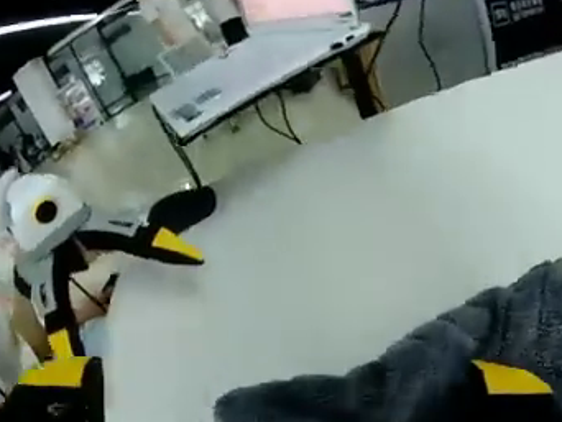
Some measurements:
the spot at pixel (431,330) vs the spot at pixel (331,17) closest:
The spot at pixel (431,330)
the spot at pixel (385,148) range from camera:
0.399 meters
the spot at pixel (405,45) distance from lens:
1.563 meters
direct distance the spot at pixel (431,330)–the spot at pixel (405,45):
1.794 meters
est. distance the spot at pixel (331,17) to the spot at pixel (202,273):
0.346 meters
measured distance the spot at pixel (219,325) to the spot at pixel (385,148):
0.275 meters
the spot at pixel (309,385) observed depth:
0.117 meters
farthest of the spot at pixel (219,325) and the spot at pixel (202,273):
The spot at pixel (202,273)
